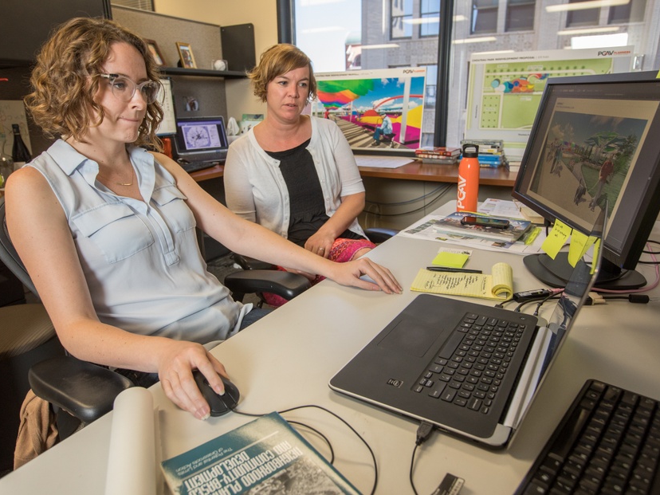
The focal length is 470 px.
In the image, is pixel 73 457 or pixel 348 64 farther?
pixel 348 64

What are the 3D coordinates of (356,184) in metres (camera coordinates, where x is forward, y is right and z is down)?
(1.92, 0.11, -0.26)

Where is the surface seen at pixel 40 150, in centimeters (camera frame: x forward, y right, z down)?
(247, -149, -50)

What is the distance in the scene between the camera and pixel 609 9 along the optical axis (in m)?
2.55

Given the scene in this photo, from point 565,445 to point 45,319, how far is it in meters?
1.55

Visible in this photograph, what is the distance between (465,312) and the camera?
0.86 m

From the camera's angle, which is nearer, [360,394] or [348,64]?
[360,394]

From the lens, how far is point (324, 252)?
1.63 meters

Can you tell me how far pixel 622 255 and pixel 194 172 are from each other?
7.38ft

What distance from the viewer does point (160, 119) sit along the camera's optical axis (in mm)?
1234

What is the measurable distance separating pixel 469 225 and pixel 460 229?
1.6 inches

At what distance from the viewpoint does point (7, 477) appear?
55 cm

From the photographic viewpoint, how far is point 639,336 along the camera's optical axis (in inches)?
31.5

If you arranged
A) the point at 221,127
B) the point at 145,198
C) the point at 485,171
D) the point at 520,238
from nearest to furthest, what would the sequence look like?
the point at 145,198 → the point at 520,238 → the point at 485,171 → the point at 221,127

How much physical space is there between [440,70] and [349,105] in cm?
63

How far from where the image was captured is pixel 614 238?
86cm

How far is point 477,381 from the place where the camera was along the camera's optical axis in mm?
650

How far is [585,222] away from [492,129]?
6.26 feet

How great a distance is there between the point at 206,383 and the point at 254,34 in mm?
3257

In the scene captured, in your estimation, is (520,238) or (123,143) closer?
(123,143)

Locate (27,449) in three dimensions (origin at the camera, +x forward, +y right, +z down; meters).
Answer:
(0.86, -0.54, 0.36)

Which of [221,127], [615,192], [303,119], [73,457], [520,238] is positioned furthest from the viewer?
[221,127]

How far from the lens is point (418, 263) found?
3.87 feet
